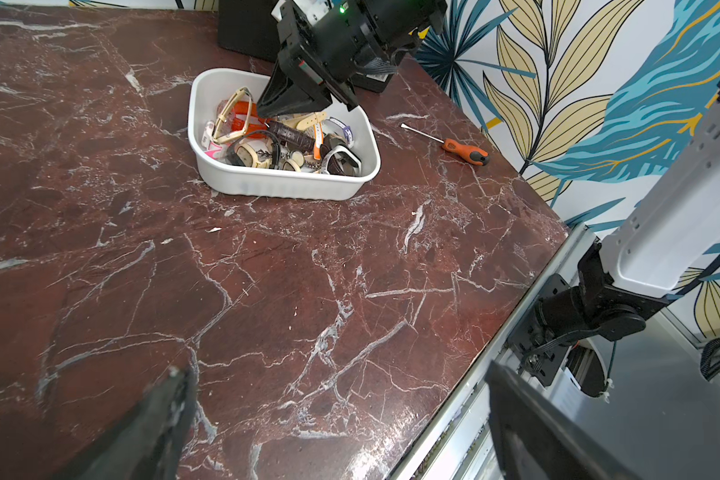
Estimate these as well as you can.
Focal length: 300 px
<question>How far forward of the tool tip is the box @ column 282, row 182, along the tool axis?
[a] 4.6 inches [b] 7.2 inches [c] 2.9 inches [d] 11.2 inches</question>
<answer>[d] 11.2 inches</answer>
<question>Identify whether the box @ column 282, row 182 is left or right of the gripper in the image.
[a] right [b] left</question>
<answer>[b] left</answer>
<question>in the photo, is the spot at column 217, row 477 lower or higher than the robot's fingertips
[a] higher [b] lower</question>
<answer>[b] lower</answer>
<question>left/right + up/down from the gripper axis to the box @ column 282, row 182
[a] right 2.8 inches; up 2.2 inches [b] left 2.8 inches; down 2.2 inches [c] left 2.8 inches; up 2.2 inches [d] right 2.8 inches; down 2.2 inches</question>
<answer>[b] left 2.8 inches; down 2.2 inches</answer>
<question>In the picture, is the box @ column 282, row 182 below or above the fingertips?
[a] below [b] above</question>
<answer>[b] above</answer>
